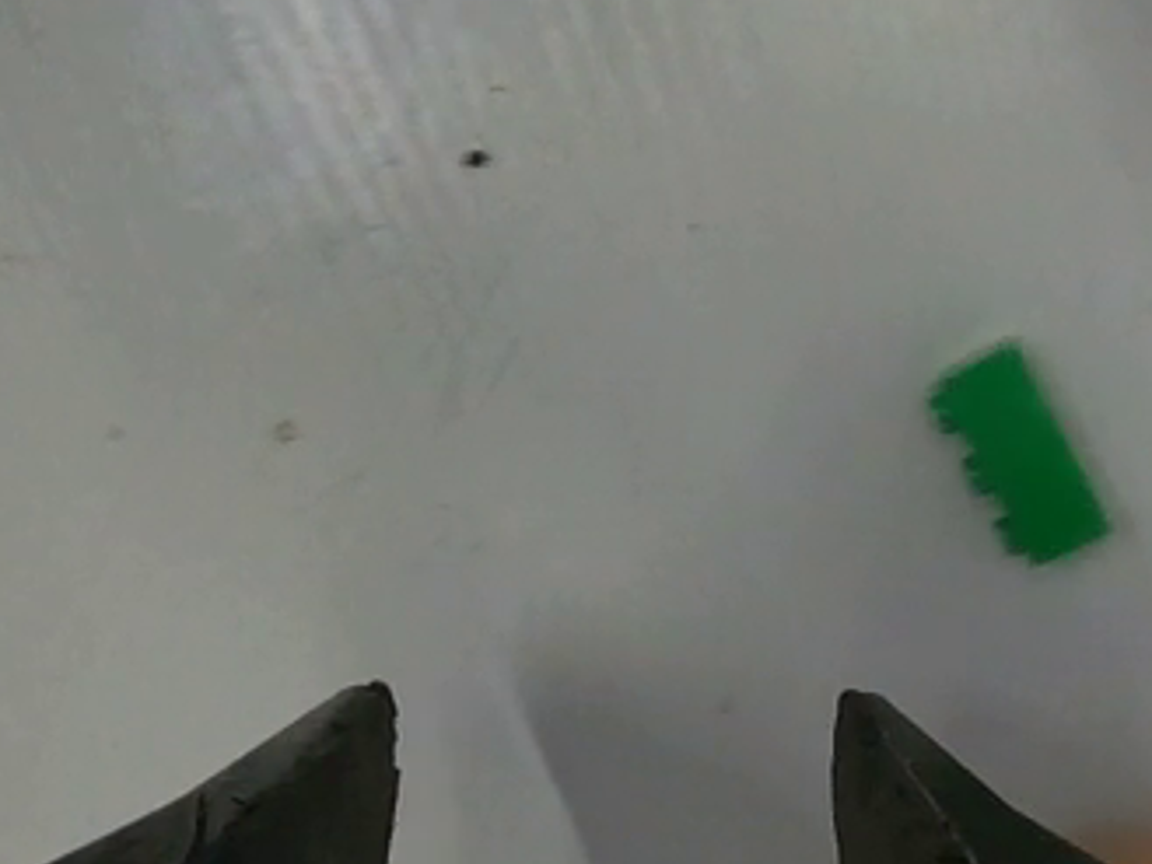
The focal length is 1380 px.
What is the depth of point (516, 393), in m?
0.164
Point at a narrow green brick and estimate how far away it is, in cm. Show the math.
Position in the image: (1024, 470)
Edge pixels: (967, 361), (1066, 553)
Apparent size = √((1066 - 967)² + (553 - 361)²) = 216 px
Real size ≈ 2.6 cm
Depth = focal length × real size / apparent size = 1380 × 2.6 / 216 = 16.6 cm
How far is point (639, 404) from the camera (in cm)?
16.2
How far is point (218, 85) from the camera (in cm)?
15.8
